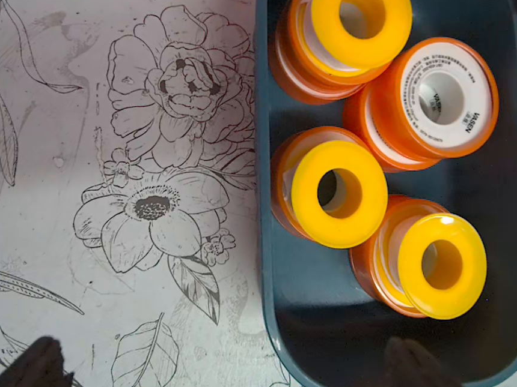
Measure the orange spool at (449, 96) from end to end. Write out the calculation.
True size ≈ 7.9 cm
Edge pixels: (371, 110), (496, 89)
Size in pixels = √((496 − 371)² + (110 − 89)²) = 127 px
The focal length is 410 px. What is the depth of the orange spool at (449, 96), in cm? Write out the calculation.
Distance = focal length × true size ÷ size in pixels = 410 × 7.9 ÷ 127 = 25.5 cm
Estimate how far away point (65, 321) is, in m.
0.256
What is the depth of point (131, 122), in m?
0.275
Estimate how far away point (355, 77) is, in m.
0.238
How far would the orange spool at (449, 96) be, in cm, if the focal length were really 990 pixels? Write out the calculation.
Distance = focal length × true size ÷ size in pixels = 990 × 7.9 ÷ 127 = 61.6 cm
